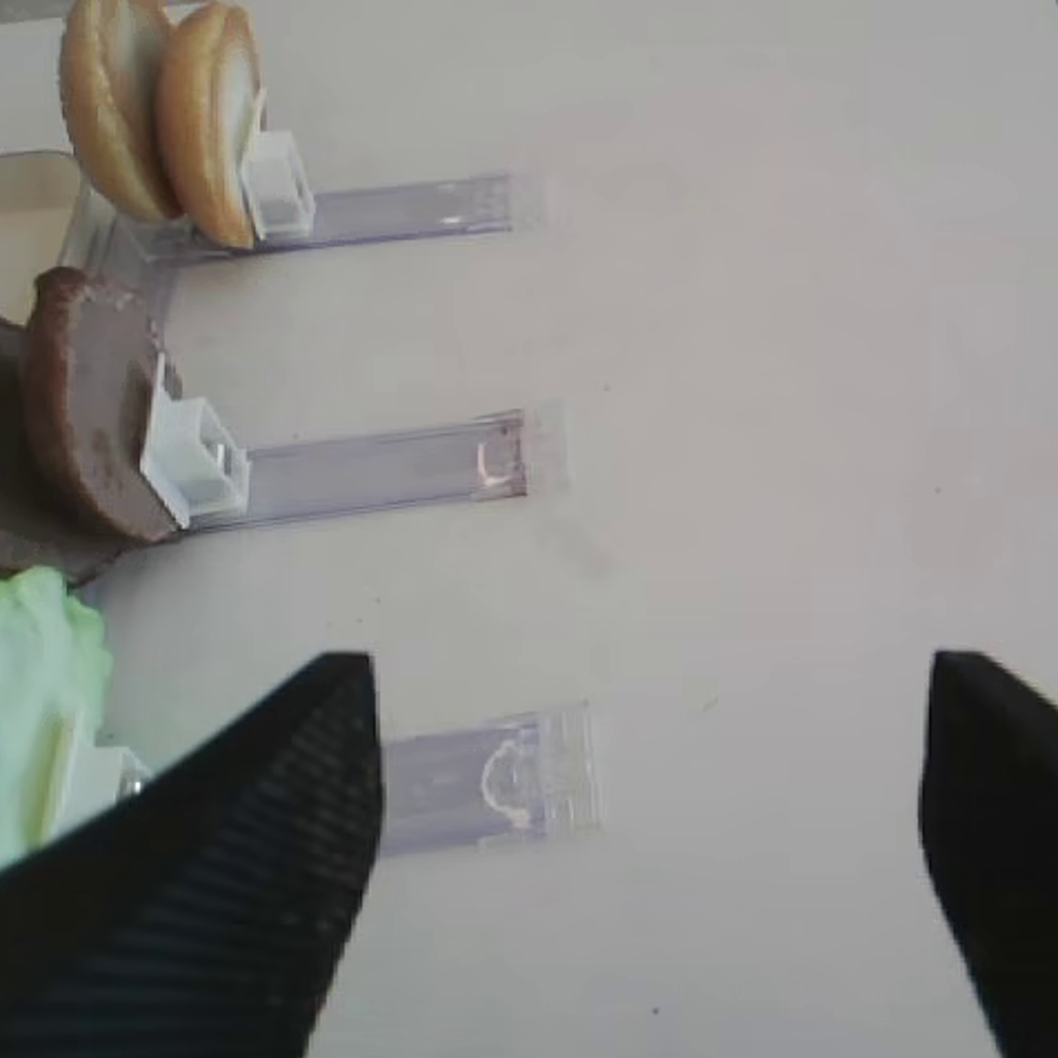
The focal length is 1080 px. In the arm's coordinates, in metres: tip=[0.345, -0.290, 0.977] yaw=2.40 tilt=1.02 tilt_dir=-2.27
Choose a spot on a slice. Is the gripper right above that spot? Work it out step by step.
Slice: pixel (210, 83)
Where the gripper would land: (693, 1038)
Error right in the picture ≈ -0.151 m
Error up in the picture ≈ 0.276 m
Picture right, in the arm's axes = (cos(yaw), sin(yaw)) = (cos(2.40), sin(2.40)) = (-0.737, 0.675)
Picture up, in the arm's axes = (-sin(yaw), cos(yaw)) = (-0.675, -0.737)
Move = error right × picture right + error up × picture up = -0.151 × (-0.737, 0.675) + 0.276 × (-0.675, -0.737) = (-0.075, -0.305) m
Goal = tip + move = (0.345, -0.290) + (-0.075, -0.305) = (0.270, -0.595) m
Length of the move = √((-0.075)² + (-0.305)²) = 0.314 m
Lined up (within 0.02 m)? 0.314 ≥ 0.02, so no
